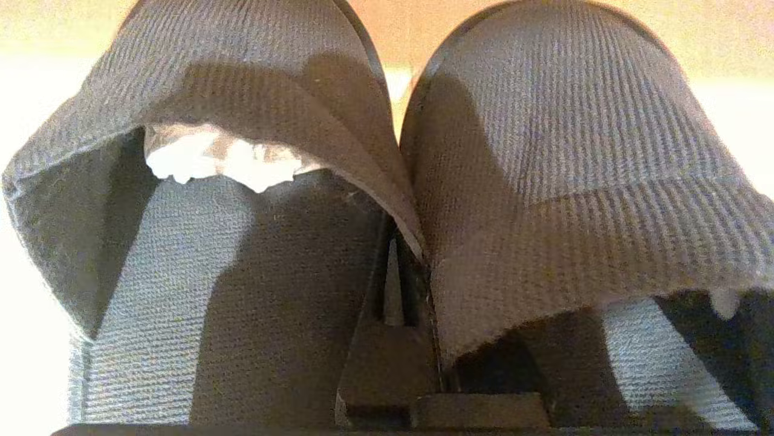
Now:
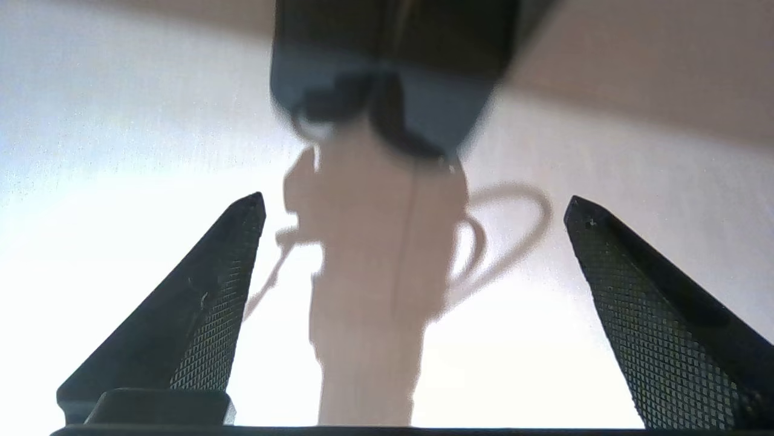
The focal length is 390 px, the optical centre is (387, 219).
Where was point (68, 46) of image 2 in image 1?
out of view
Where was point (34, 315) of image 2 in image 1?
out of view
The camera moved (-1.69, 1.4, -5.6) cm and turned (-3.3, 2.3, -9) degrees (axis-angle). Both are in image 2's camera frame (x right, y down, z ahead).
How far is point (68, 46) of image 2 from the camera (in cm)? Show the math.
In image 1: out of view, so can't triangulate
Estimated depth ~ 27.5 cm
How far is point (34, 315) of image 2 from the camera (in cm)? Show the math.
In image 1: out of view, so can't triangulate
Estimated depth ~ 28.7 cm
